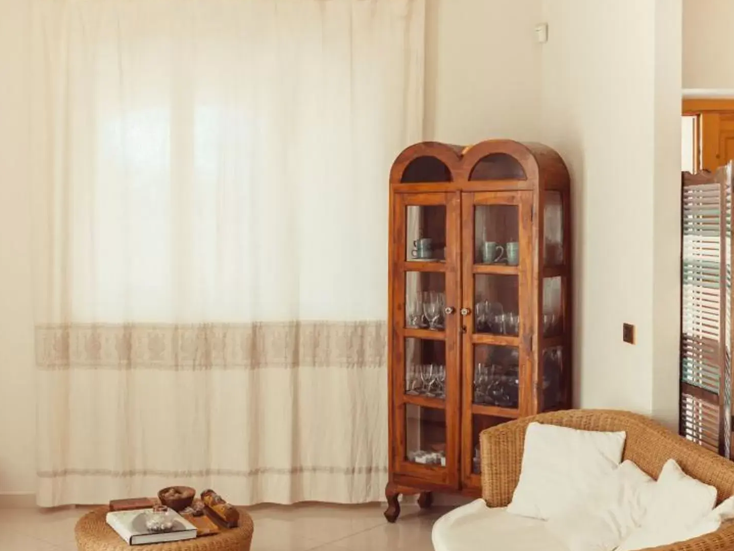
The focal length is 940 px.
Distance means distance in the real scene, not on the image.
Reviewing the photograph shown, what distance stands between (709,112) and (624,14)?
174cm

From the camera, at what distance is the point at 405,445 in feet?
14.7

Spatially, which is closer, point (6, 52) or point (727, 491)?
point (727, 491)

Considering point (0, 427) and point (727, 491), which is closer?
point (727, 491)

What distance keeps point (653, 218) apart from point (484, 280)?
1.08 meters

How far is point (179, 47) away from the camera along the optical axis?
446 cm

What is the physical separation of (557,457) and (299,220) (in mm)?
1773

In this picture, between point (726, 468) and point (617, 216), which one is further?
point (617, 216)

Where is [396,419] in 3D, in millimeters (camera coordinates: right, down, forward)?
(128, 673, 4460)

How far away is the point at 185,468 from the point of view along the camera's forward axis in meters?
4.59

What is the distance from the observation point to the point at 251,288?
4.55 metres

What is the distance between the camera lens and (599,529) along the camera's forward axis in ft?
9.96

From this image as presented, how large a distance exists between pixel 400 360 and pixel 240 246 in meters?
0.94

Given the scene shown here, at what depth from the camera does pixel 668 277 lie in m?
3.48

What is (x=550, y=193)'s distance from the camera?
422 cm

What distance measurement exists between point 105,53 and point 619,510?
9.95ft

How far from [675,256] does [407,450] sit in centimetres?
163

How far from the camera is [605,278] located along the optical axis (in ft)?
13.1

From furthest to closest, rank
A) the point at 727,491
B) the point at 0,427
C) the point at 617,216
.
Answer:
the point at 0,427 > the point at 617,216 > the point at 727,491

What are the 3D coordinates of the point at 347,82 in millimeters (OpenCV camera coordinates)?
(-103, -942, 4563)

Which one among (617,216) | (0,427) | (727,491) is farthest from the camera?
(0,427)

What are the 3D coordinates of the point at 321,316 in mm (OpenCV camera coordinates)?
(-234, 201, 4632)

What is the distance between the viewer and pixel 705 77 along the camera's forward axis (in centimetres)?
498
